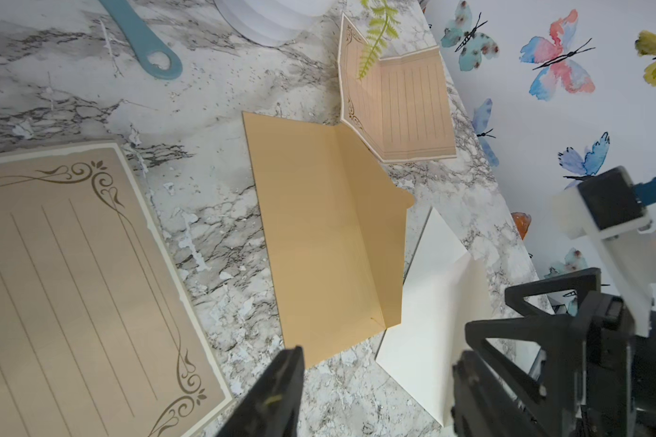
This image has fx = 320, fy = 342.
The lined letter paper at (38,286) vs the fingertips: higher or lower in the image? higher
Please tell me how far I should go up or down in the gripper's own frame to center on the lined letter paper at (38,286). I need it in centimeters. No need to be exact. down by 4 centimeters
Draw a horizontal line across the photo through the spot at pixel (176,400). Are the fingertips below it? no
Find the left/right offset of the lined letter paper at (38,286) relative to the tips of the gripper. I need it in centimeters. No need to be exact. left by 19 centimeters
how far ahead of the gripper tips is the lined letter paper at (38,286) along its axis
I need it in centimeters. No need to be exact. 7 centimeters
